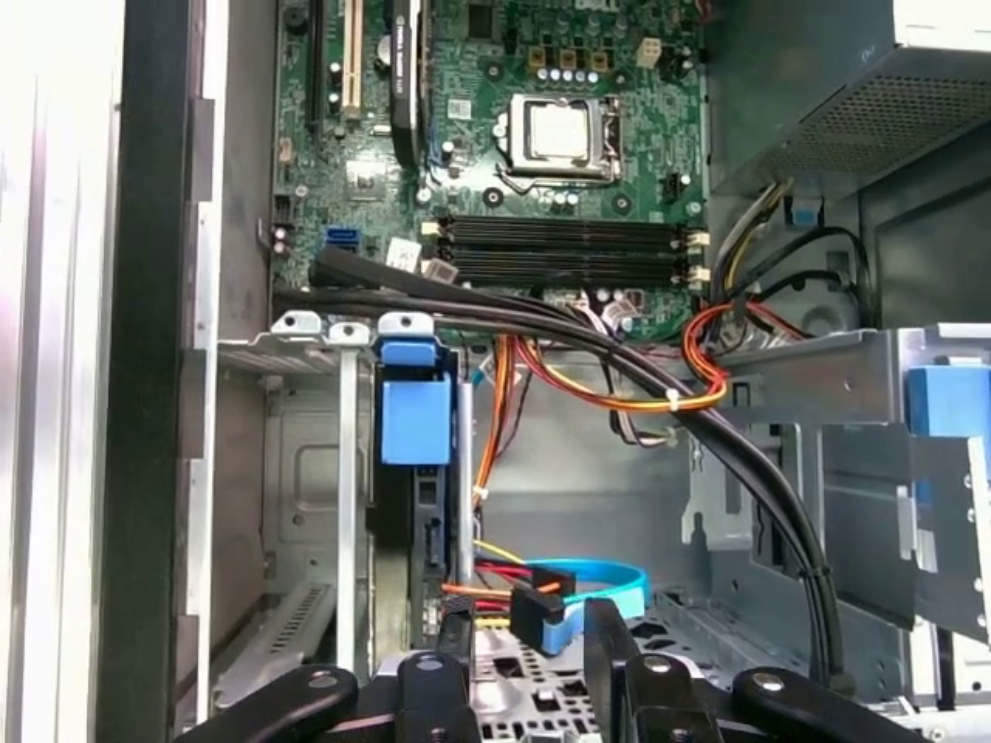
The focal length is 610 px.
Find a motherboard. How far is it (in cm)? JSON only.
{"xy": [514, 140], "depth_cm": 34.3}
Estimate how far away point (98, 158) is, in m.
0.34
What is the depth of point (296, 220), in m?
0.33
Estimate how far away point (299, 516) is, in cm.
33.5
